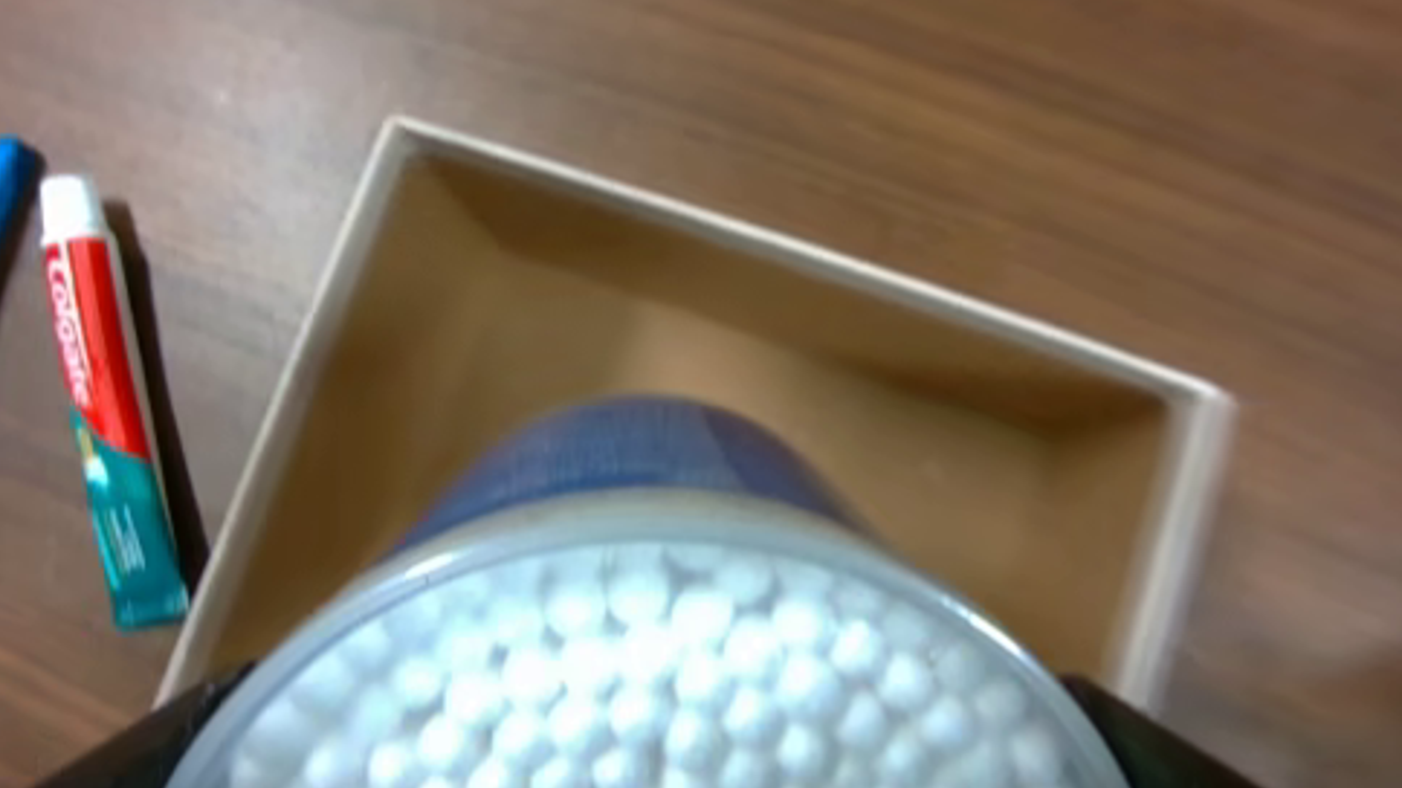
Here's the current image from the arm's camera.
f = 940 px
Before I go further, how long is the red Colgate toothpaste tube at pixel (x=88, y=296) (meters)?
The longest visible dimension of the red Colgate toothpaste tube at pixel (x=88, y=296) is 0.144 m.
For the log: distance between the red Colgate toothpaste tube at pixel (x=88, y=296) and the box at pixel (x=531, y=288) (meters)?
The box at pixel (x=531, y=288) lies at a distance from the red Colgate toothpaste tube at pixel (x=88, y=296) of about 0.138 m.
